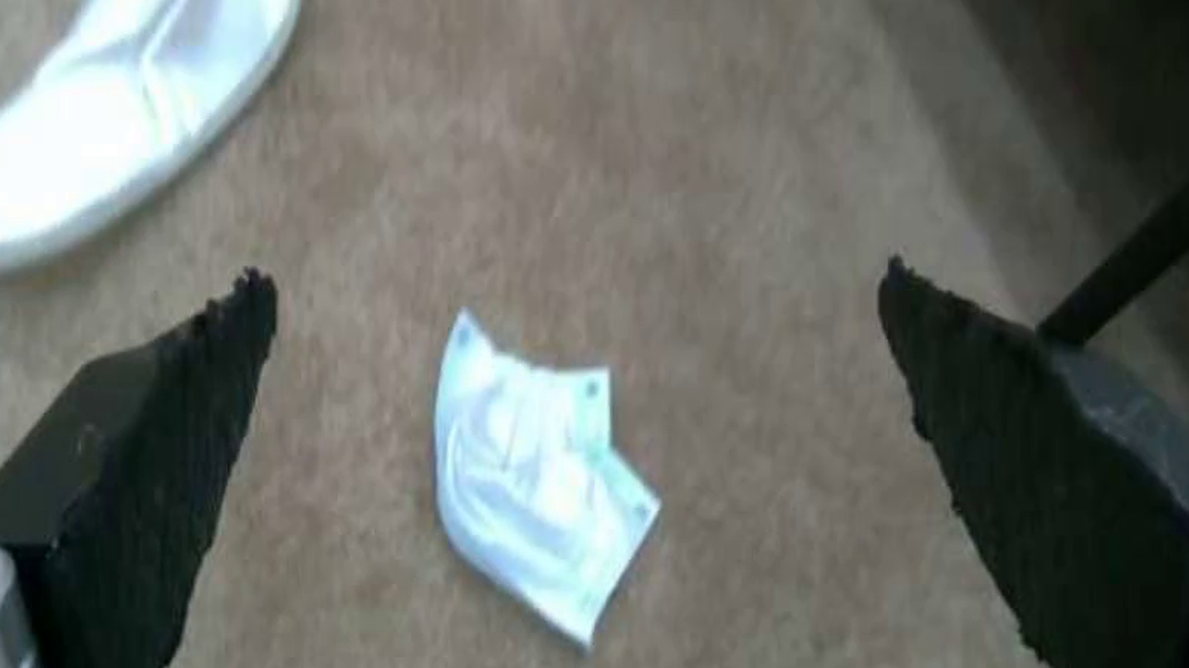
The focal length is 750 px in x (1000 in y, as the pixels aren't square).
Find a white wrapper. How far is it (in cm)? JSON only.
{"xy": [538, 494], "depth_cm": 35.5}
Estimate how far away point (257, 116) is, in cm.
43.5
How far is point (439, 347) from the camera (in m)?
0.396
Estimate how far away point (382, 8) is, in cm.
50.7
